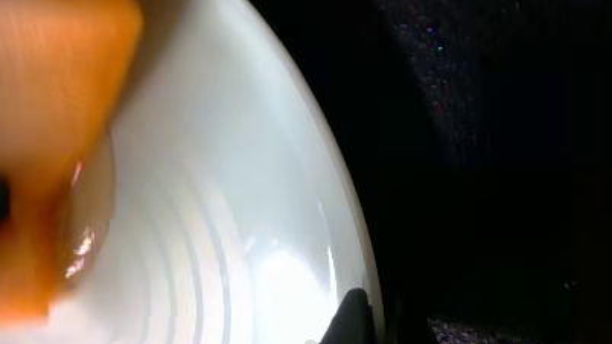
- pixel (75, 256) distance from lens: 13 centimeters
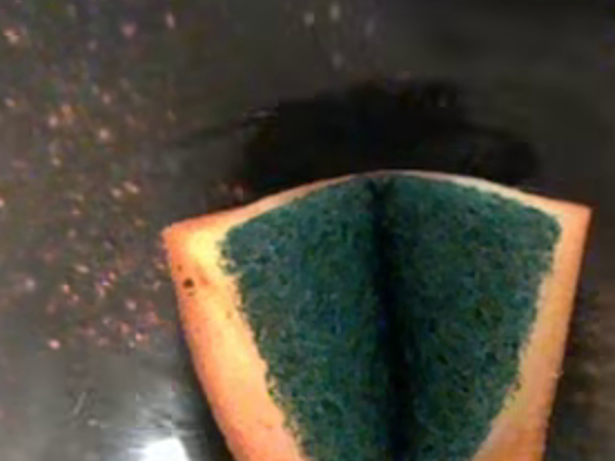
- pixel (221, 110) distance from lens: 11 centimeters
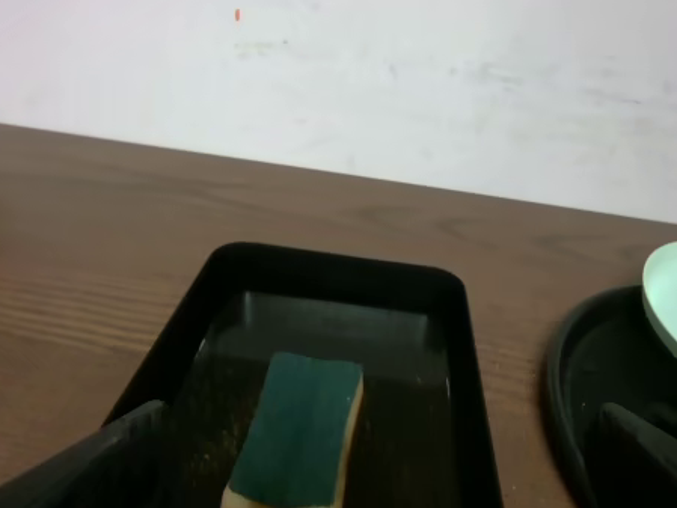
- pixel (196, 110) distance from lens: 59 centimeters
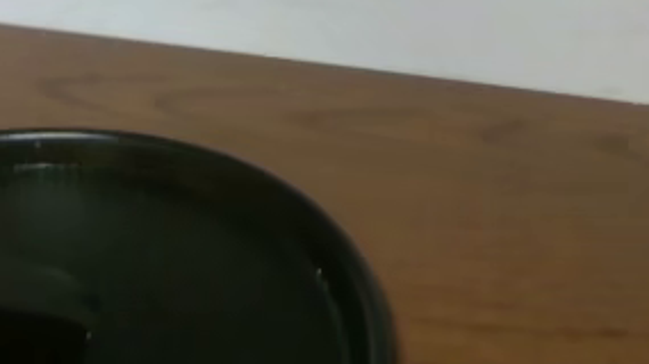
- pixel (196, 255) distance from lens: 40 centimeters
